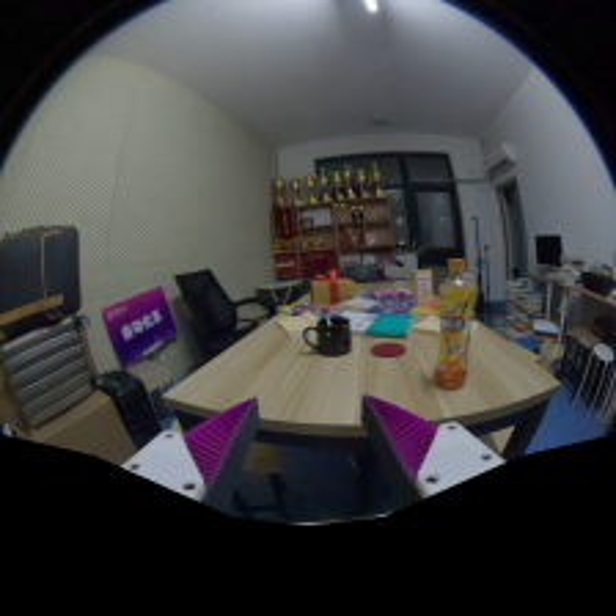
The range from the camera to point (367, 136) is 3.148 metres.
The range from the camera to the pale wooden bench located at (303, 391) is 0.423 metres.
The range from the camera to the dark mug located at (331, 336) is 0.571 metres.
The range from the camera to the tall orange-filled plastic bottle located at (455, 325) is 0.336 metres.
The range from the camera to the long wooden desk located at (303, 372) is 0.504 metres.
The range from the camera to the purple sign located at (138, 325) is 1.346 metres.
